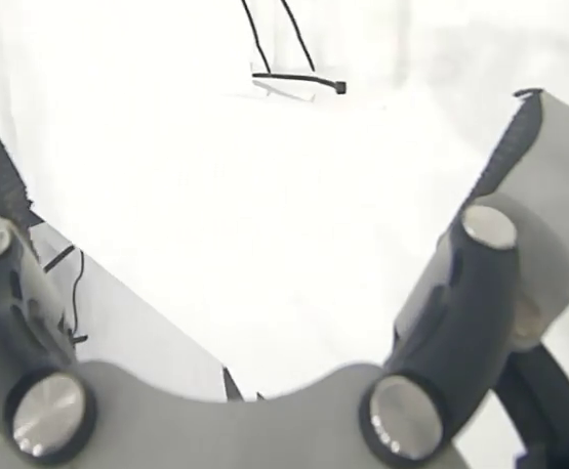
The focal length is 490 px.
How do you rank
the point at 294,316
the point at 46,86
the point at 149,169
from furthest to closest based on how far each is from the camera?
the point at 46,86
the point at 149,169
the point at 294,316

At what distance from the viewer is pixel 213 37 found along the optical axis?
10.08 inches

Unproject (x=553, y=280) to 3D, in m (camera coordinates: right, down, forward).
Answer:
(0.041, 0.005, 0.078)

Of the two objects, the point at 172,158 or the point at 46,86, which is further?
the point at 46,86

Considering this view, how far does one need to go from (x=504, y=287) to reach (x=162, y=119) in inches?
11.38

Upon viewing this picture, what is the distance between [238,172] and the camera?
11.30 inches

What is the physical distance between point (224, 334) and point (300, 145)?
0.175 meters

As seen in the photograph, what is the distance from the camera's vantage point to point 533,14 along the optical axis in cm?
15.7

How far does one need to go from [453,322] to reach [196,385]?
7.409 ft

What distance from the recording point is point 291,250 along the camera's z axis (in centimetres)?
28.1

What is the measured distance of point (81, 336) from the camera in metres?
2.995

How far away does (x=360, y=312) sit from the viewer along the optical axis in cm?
26.2

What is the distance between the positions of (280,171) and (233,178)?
4.2 centimetres

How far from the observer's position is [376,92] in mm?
206

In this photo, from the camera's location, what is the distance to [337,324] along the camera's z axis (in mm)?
278

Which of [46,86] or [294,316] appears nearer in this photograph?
[294,316]

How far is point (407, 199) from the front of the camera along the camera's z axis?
0.218m

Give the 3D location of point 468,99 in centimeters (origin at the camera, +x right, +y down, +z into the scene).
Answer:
(7.5, -5.5, 18.5)

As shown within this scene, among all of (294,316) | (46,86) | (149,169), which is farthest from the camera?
(46,86)

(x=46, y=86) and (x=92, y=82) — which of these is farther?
(x=46, y=86)

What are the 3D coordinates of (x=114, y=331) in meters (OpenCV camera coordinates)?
(-0.894, 0.478, 2.610)

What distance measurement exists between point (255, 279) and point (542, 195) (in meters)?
0.242

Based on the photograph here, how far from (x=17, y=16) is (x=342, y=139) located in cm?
42.0
